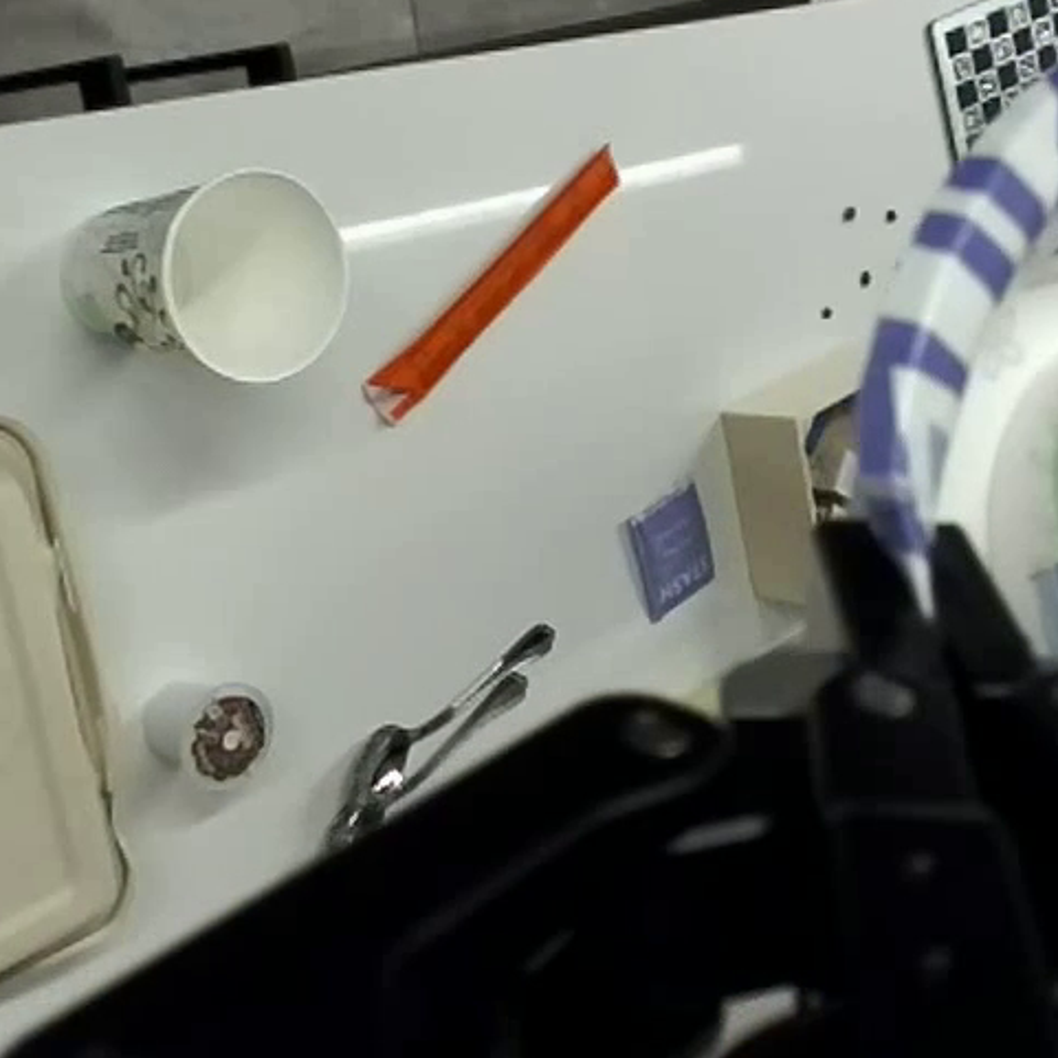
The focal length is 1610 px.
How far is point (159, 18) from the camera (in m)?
1.704
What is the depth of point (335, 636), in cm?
84.4
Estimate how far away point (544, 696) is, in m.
0.958
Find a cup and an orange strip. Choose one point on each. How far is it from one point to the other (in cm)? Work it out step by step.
Cup: at (201, 269), depth ≈ 65.8 cm
Orange strip: at (408, 379), depth ≈ 86.1 cm
Offset in the image plane ≈ 7.0 cm
Depth offset = 86.1 - 65.8 = 20.3 cm
Distance = √(offset in the image plane² + depth offset²) = √(7.0² + 20.3²) = 21.5 cm
